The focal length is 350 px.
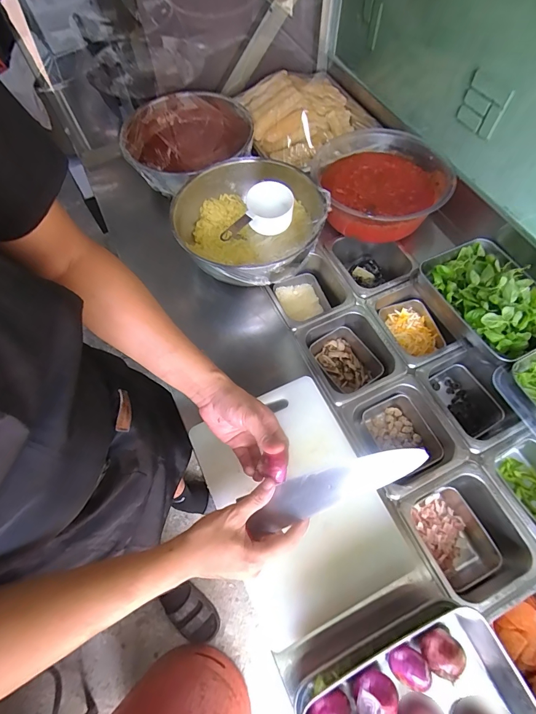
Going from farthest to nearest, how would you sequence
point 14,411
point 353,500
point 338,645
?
1. point 353,500
2. point 338,645
3. point 14,411

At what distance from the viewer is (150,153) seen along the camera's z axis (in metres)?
0.811

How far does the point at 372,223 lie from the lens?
0.727 meters

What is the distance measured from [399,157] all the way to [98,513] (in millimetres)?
979

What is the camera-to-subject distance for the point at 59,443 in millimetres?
336

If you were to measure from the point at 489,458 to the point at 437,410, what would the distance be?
0.111m

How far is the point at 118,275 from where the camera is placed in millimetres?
427

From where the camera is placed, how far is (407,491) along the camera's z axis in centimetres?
57.0

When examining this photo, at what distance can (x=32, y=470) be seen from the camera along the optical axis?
318 mm

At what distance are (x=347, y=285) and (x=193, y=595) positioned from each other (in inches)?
44.43

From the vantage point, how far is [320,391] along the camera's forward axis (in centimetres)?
65.1

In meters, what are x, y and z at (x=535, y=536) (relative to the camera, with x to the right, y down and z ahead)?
(0.414, 0.278, 0.541)

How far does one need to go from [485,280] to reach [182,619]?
4.235ft

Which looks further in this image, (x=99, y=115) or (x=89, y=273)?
(x=99, y=115)

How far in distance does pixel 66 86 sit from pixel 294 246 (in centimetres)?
136.6

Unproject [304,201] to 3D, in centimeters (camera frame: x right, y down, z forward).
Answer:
(8.0, -34.1, 76.4)

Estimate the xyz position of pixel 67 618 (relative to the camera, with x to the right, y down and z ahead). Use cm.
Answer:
(-18.8, 24.5, 32.7)

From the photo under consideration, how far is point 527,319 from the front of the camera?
0.665 meters

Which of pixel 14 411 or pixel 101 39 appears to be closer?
pixel 14 411

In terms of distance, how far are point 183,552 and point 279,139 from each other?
908 millimetres

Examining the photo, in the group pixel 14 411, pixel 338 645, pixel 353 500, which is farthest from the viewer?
pixel 353 500

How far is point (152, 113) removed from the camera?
94.8 centimetres

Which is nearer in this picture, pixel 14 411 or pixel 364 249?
pixel 14 411
